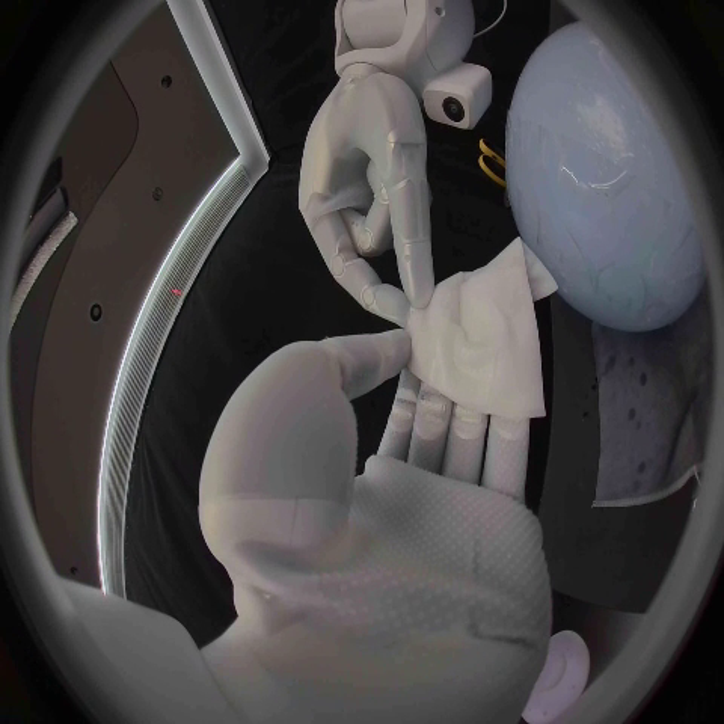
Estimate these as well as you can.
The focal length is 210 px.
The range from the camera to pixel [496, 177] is 23.5 cm.
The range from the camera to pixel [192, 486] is 59.6 cm.
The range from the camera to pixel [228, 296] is 85.0 cm.
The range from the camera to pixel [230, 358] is 74.2 cm.
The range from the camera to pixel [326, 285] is 72.1 cm.
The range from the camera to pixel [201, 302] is 89.6 cm.
